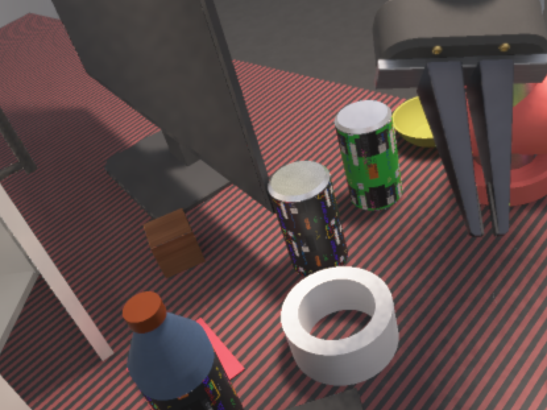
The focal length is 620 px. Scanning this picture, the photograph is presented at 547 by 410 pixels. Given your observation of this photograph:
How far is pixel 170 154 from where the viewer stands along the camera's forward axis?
0.954 metres

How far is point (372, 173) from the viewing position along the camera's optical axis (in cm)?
71.5

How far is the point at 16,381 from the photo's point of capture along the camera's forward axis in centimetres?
68.8

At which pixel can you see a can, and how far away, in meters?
(309,216), 0.632 meters

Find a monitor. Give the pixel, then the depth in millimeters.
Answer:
(148, 41), 719 millimeters

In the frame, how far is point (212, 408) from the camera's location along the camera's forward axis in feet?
1.674

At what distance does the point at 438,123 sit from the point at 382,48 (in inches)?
1.90

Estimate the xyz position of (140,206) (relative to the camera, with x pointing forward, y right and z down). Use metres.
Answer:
(0.882, -0.187, 0.002)

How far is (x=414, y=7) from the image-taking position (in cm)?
31.1

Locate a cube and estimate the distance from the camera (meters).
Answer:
(173,243), 0.731 meters

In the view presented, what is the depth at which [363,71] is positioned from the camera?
9.171 feet

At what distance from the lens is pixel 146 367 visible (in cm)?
47.4

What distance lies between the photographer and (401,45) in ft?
1.011

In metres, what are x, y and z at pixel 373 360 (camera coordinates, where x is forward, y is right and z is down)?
(0.568, 0.093, 0.144)
